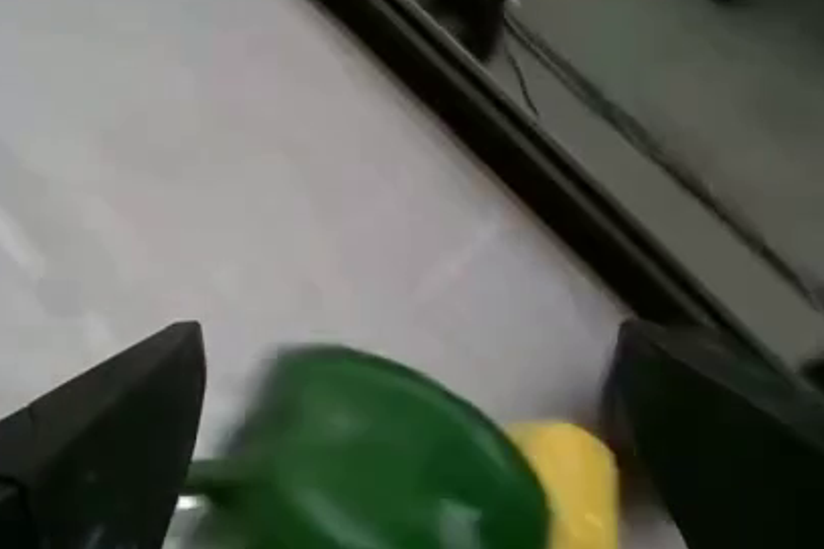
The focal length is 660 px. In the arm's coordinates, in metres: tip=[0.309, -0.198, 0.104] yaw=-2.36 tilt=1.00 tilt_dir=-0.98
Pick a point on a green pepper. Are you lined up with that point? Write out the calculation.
Green pepper: at (383, 468)
Spot straight below the gripper: (344, 429)
Error right in the image ≈ 0.008 m
Error up in the image ≈ -0.008 m
Image right, in the arm's axes = (cos(yaw), sin(yaw)) = (cos(-2.36), sin(-2.36)) = (-0.710, -0.704)
Image up, in the arm's axes = (-sin(yaw), cos(yaw)) = (0.704, -0.710)
Move = error right × image right + error up × image up = 0.008 × (-0.710, -0.704) + (-0.008) × (0.704, -0.710) = (-0.011, 0.000) m
Target = tip + move = (0.309, -0.198) + (-0.011, 0.000) = (0.298, -0.198) m
Distance to move = √((-0.011)² + 0.000²) = 0.011 m
Lined up (within 0.02 m)? 0.011 < 0.02, so yes
